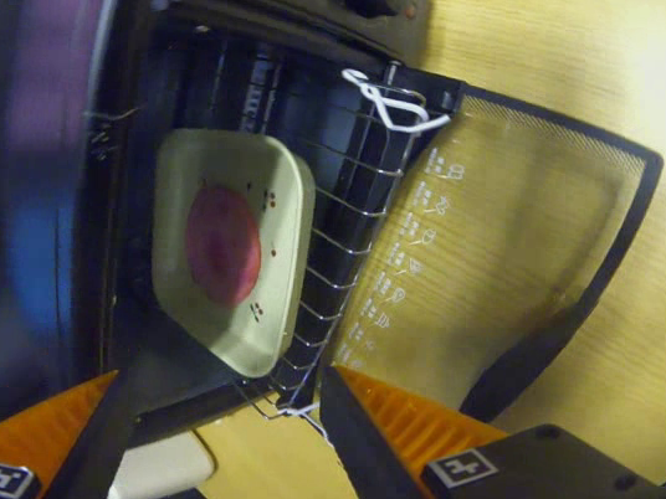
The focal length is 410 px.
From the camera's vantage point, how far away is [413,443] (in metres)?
0.101

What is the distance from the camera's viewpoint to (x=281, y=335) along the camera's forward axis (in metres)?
0.234

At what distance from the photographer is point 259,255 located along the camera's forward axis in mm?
233

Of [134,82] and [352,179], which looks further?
[352,179]

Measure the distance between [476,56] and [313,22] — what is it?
11.9 centimetres

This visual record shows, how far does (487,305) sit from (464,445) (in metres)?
0.153

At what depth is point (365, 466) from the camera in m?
0.102

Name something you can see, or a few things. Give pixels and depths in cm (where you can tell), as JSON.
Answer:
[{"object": "wire rack", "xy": [338, 248]}, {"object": "plate", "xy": [232, 248], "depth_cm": 24.6}, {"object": "toaster oven", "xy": [208, 124]}, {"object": "glass door", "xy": [505, 248]}]

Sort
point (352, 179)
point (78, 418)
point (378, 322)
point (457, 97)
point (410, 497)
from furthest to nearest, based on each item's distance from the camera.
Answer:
point (378, 322) > point (352, 179) > point (457, 97) > point (78, 418) > point (410, 497)

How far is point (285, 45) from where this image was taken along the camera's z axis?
0.145 m

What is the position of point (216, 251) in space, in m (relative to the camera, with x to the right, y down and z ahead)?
(-0.074, 0.002, 0.255)

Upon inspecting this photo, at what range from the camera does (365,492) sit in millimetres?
99

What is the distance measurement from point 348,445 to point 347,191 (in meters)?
0.156

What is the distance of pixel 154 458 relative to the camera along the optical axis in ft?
1.295

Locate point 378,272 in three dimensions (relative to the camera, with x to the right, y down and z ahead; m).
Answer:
(0.032, 0.018, 0.284)

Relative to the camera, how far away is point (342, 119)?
232mm

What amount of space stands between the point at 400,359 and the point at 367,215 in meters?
0.130

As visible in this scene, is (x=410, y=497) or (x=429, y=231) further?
(x=429, y=231)
